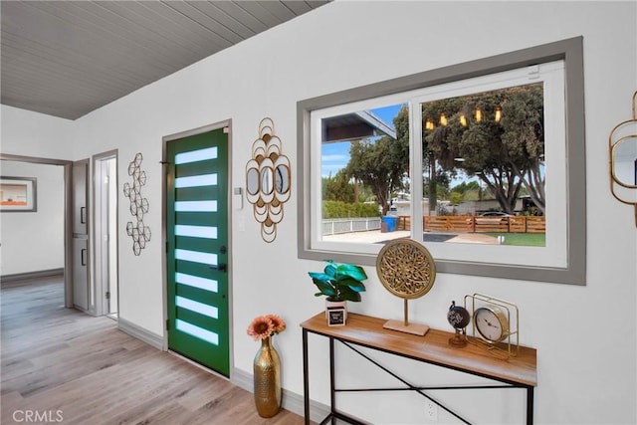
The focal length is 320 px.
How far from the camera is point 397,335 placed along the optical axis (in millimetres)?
1599

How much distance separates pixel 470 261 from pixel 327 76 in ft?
4.57

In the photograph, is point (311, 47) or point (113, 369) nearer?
point (311, 47)

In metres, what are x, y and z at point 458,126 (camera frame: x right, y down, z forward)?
(0.75, -0.46, 1.74)

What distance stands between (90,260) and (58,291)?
1.99m

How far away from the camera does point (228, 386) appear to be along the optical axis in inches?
101

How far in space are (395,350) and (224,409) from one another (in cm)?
150

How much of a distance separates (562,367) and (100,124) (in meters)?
4.96

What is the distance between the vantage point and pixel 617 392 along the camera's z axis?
1.31 m

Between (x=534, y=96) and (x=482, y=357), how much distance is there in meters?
1.22

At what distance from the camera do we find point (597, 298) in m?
1.34

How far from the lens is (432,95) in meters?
1.76

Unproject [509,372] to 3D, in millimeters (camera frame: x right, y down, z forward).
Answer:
(722, 607, 1224)

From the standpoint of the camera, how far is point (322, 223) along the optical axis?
7.34ft

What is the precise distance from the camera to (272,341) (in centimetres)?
237

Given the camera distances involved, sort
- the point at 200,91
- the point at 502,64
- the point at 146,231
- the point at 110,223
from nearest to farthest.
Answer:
1. the point at 502,64
2. the point at 200,91
3. the point at 146,231
4. the point at 110,223

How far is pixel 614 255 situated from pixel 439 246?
27.9 inches

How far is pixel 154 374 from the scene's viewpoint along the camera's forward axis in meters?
2.75

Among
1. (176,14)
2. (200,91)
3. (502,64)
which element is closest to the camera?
(502,64)

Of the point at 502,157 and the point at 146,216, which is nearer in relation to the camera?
the point at 502,157

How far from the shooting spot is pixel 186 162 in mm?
2994

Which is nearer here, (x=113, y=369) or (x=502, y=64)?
(x=502, y=64)

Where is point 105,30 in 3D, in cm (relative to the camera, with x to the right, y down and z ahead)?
(-152, -130, 231)
